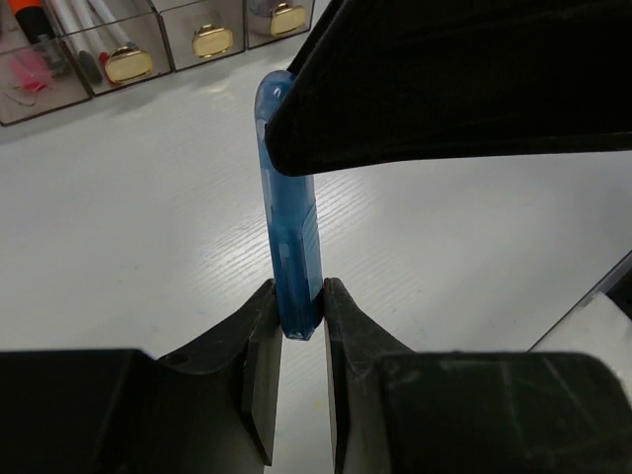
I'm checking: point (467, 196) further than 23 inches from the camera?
nope
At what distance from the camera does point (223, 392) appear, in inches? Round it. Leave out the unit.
2
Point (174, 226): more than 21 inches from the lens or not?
nope
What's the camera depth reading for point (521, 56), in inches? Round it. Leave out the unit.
3
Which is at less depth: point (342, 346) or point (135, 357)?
point (135, 357)
